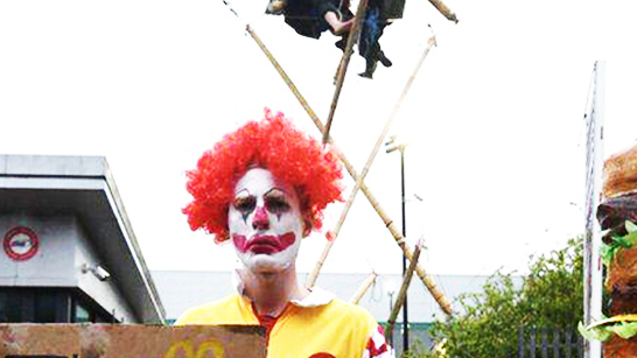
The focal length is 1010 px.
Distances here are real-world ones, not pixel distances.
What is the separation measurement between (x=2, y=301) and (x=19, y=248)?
76 centimetres

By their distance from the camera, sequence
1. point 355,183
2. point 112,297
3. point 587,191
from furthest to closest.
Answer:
point 112,297 → point 355,183 → point 587,191

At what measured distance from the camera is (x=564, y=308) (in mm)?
13789

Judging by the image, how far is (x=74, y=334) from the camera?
2.31m

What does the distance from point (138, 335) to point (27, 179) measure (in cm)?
1073

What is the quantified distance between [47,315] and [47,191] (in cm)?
184

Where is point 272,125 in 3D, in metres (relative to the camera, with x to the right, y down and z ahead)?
(-0.12, -0.14, 2.63)

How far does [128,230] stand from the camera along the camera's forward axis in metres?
16.7

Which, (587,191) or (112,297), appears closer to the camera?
(587,191)

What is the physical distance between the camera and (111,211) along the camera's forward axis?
13.8 m

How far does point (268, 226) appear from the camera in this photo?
2.50 m

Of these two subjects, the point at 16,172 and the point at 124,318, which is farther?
the point at 124,318

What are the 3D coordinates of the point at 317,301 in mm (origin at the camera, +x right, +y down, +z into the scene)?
(-2, 304, 2487)

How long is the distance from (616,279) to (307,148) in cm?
204

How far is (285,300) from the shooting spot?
2.52 metres

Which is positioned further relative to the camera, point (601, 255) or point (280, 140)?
point (601, 255)

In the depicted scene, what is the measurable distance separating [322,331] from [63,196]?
10944 millimetres

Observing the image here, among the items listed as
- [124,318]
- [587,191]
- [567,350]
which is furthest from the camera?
[124,318]

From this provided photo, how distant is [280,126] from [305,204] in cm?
21

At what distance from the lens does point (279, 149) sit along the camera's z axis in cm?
257

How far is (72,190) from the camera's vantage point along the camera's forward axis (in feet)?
41.5

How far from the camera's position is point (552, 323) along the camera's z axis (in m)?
13.8

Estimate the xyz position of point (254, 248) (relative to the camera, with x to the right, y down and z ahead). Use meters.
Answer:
(-0.16, 0.17, 2.49)
